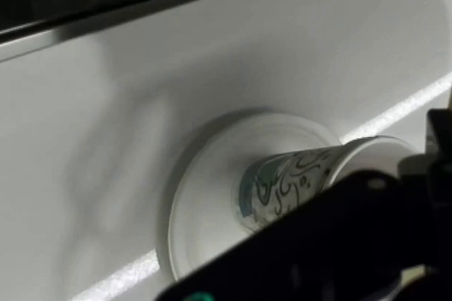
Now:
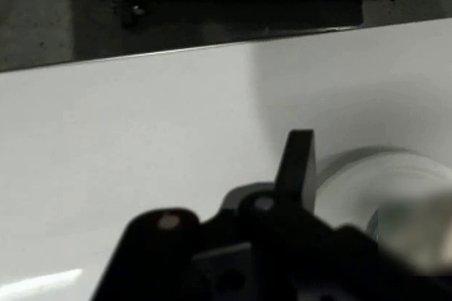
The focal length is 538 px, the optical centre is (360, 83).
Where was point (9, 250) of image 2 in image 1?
out of view
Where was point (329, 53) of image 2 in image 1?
[176, 28]
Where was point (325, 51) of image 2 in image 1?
[171, 27]
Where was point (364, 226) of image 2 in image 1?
[238, 187]
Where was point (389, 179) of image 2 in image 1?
[255, 140]
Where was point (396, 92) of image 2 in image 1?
[249, 55]
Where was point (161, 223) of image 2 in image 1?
on the gripper
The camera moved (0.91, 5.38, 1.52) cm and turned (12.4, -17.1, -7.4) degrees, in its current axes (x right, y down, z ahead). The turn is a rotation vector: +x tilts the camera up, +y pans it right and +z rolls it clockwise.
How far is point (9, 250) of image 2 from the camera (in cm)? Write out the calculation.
In image 1: out of view, so can't triangulate
Estimated depth ≈ 26.3 cm
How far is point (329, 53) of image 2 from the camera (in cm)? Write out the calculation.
In image 1: (176, 28)
Lens distortion: small
With the camera's turn undone = (176, 28) rotated by (-12.4, 17.1, 7.4) degrees = (344, 133)
Shift in y = 133 - 53 = 80 px
Pixels from centre = 133 - 83 = 50 px
Depth = (focal length · move down - pixels from centre · move ahead) / shift = (538 · 5.38 - 50 · 1.52) / 80 = (2894.44 - 76) / 80 = 2818.44 / 80 = 35.2 cm
